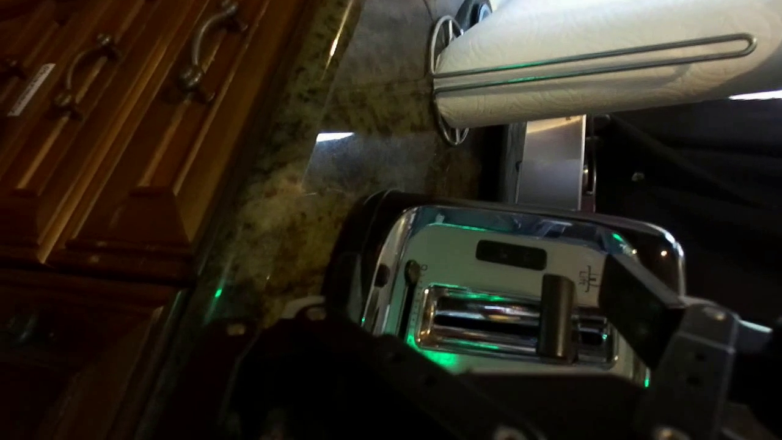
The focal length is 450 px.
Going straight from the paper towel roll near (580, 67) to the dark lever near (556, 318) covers 24 cm.
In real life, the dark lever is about 4 cm long.
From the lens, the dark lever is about 20 cm away.
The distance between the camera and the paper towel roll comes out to 36 cm.
